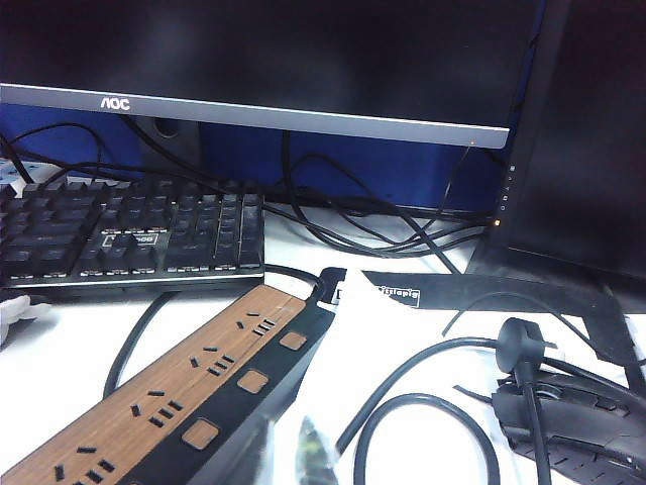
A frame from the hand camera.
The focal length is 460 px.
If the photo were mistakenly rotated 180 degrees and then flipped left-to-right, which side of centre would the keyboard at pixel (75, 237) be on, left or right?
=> Left.
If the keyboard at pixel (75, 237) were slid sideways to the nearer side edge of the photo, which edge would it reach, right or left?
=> Left.
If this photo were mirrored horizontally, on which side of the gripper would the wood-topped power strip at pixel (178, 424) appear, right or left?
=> Right.
